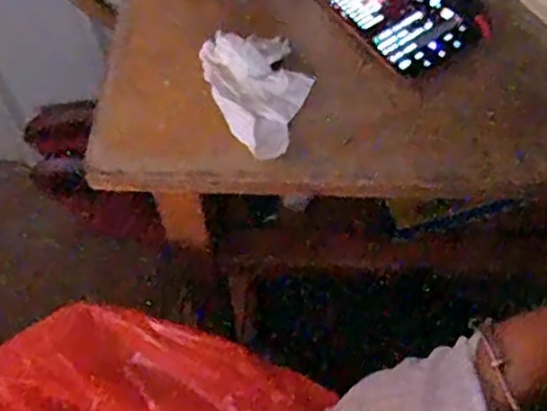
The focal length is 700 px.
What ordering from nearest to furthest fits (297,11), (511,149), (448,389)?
(448,389), (511,149), (297,11)

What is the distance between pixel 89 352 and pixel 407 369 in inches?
9.37

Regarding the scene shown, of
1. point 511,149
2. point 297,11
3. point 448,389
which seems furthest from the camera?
point 297,11

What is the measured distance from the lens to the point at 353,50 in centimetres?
49.0

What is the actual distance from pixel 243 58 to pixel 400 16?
0.403 feet

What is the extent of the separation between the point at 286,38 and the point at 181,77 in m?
0.079

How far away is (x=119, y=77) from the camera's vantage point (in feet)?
1.562

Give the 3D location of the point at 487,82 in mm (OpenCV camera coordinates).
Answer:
(148, -85, 470)

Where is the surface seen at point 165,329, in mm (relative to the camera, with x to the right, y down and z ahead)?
(-77, 90, 532)

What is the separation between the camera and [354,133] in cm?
46.6

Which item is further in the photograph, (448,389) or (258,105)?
(258,105)

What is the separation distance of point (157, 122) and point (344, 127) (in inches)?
4.86

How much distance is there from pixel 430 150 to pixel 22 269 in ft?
3.440

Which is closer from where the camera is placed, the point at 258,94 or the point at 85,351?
the point at 258,94

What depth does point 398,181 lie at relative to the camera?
445 mm

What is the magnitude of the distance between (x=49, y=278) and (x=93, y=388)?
34.85 inches

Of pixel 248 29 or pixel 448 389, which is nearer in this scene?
pixel 448 389

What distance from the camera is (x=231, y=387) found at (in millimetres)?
546

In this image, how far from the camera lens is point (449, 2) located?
0.500 m

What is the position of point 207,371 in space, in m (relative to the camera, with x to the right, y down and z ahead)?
(-0.048, 0.124, 0.544)

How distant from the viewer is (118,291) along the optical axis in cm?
136.9

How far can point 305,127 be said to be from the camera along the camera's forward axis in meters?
0.467

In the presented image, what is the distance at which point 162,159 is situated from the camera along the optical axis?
1.516 feet
